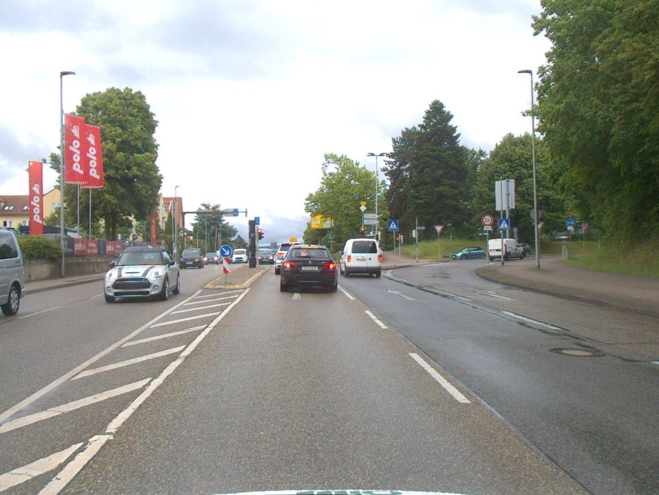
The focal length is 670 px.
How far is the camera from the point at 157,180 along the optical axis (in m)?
68.9

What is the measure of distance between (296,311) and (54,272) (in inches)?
900

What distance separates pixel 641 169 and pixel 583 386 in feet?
84.3

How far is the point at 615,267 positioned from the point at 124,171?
164 feet

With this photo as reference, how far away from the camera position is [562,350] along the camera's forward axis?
10.0 m

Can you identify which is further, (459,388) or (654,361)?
(654,361)

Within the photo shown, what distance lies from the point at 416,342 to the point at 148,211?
2659 inches

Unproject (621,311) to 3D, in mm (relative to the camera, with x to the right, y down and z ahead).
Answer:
(6785, 1407, 15633)

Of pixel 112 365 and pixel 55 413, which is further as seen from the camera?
pixel 112 365

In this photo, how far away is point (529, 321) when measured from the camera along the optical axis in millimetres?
13721

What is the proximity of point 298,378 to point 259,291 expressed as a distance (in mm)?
14035

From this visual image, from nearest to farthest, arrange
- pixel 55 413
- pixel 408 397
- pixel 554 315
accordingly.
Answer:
pixel 55 413, pixel 408 397, pixel 554 315

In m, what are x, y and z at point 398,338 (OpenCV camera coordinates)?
(1.13, 1.42, 10.90)

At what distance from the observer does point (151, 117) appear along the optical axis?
72.0 m

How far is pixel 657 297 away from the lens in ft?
57.1

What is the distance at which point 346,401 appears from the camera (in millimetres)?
6605

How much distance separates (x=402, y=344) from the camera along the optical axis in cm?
1039

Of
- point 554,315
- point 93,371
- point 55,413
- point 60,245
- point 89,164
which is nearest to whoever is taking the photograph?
point 55,413

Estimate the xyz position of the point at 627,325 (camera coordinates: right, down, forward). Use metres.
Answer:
(5.71, 1.42, 12.87)

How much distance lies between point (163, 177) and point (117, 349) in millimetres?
61777

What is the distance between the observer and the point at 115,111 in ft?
222

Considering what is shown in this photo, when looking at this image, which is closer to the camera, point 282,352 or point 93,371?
point 93,371

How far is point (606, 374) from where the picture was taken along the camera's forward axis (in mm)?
8063
